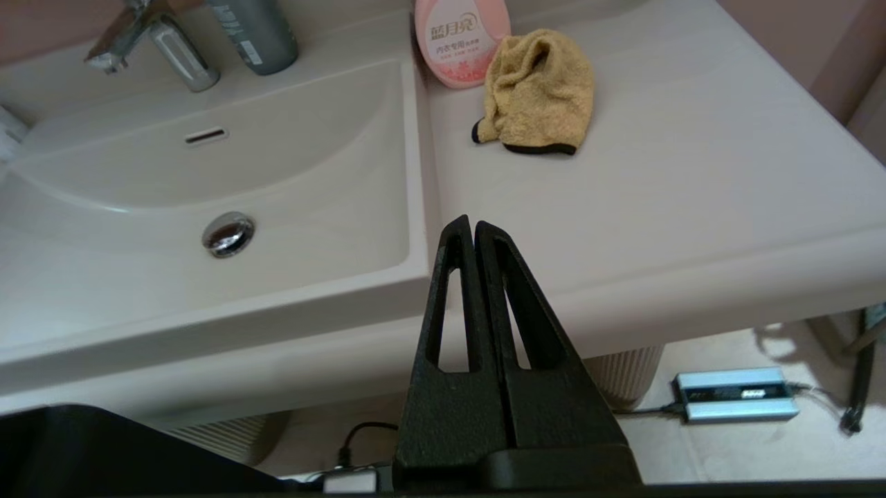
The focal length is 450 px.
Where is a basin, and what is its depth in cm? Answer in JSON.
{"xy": [293, 149], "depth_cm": 61.1}
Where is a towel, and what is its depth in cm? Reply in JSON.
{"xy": [540, 73], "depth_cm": 46.1}
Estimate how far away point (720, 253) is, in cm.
35.7
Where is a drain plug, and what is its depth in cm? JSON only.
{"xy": [229, 232], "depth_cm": 59.1}
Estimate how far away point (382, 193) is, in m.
0.531
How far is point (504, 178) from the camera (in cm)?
46.3
